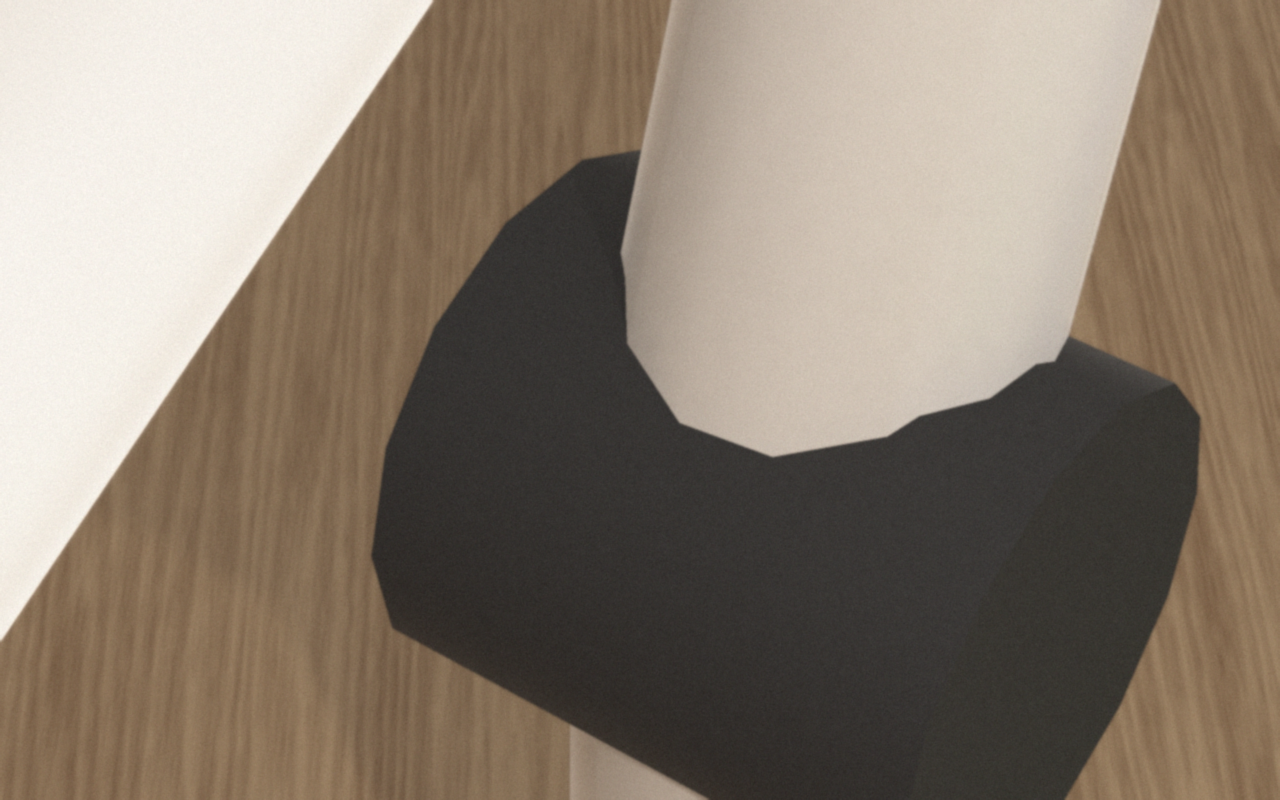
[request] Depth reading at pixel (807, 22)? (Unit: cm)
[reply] Approximately 53.7 cm.
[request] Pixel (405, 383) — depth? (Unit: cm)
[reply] It's about 94.9 cm away.
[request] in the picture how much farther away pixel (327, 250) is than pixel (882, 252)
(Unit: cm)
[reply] I'd say 44.4 cm.
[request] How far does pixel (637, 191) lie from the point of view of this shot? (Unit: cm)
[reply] That's 58.8 cm.
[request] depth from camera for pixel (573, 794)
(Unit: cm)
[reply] Roughly 66.3 cm from the viewpoint.
